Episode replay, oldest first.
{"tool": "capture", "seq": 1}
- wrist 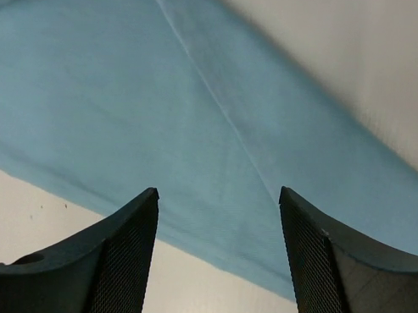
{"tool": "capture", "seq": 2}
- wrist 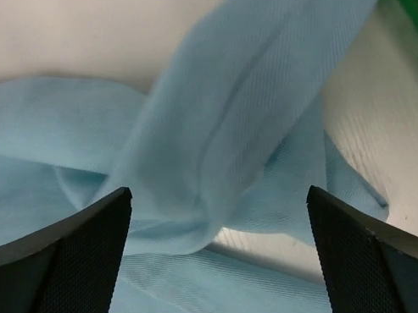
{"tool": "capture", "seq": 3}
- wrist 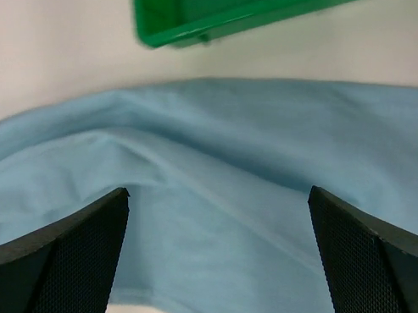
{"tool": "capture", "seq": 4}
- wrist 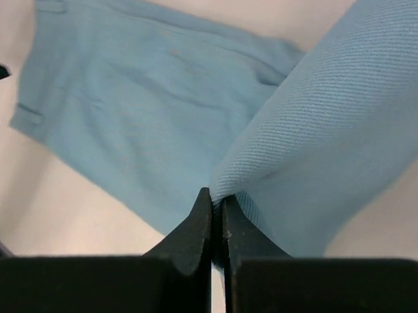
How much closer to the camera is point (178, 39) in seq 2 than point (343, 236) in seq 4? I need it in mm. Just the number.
134

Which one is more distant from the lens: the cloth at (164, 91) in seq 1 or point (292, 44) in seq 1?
cloth at (164, 91) in seq 1

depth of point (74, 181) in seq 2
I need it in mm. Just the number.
241

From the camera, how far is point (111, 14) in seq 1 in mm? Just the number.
263

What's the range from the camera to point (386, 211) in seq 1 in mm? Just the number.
217

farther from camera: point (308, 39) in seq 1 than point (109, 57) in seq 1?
No.

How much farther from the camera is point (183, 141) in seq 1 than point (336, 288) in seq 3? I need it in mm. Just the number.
145

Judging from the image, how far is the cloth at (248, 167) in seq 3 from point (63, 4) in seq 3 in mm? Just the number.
347

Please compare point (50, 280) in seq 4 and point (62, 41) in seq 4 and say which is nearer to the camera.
point (50, 280) in seq 4

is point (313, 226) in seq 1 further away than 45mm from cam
Yes.

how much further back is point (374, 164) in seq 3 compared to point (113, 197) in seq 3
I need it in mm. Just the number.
181

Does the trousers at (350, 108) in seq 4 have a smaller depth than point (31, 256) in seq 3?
No.

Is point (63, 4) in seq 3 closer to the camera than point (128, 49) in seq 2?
No.

